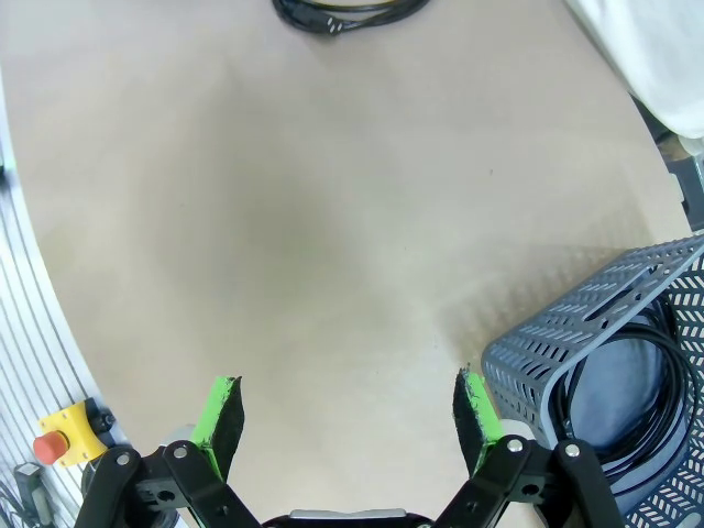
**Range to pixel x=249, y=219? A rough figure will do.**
Somewhere near 30cm.

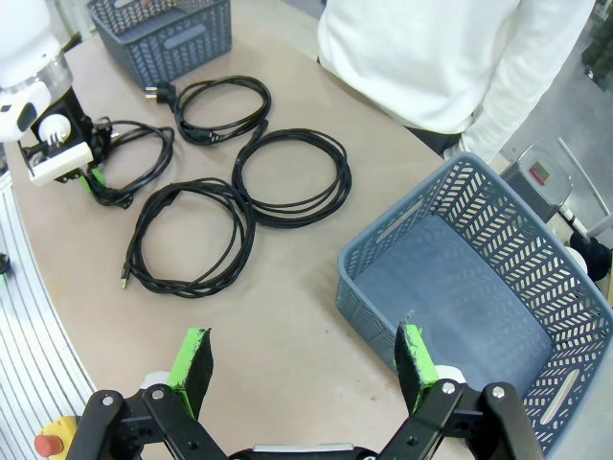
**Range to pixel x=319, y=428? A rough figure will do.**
Somewhere near 35cm.

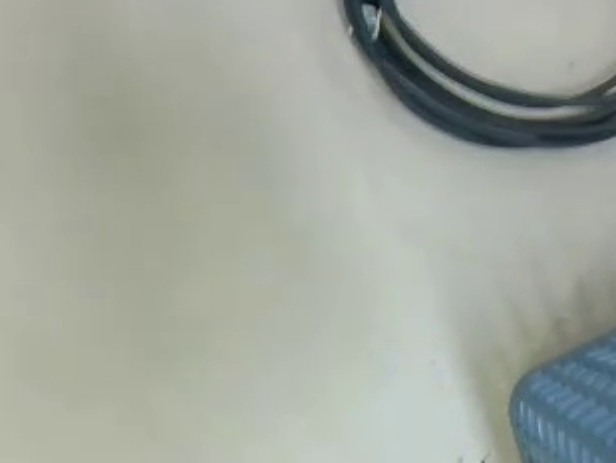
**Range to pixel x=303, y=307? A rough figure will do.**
Somewhere near 31cm.

